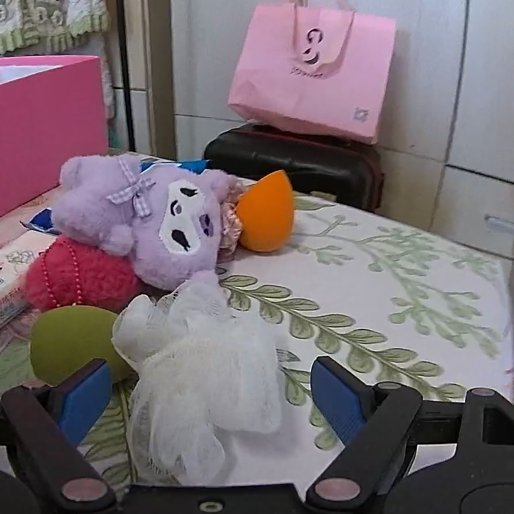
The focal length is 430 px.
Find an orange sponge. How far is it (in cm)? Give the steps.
Position in the image: (264, 216)
Endpoints: (261, 178), (271, 252)
Apparent span = √((271 - 261)² + (252 - 178)²) = 75 px
True span ≈ 4.8 cm
Distance from the camera = focal length × true span / apparent span = 430 × 4.8 / 75 = 27.5 cm
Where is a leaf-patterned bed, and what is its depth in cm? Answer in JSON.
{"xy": [405, 276], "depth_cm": 26.3}
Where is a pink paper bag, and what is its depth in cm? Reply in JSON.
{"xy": [313, 75], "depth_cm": 75.8}
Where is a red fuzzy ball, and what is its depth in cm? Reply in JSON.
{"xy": [83, 279], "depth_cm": 21.7}
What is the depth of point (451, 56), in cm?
70.2
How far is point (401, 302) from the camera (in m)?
0.242
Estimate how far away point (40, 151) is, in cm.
35.1
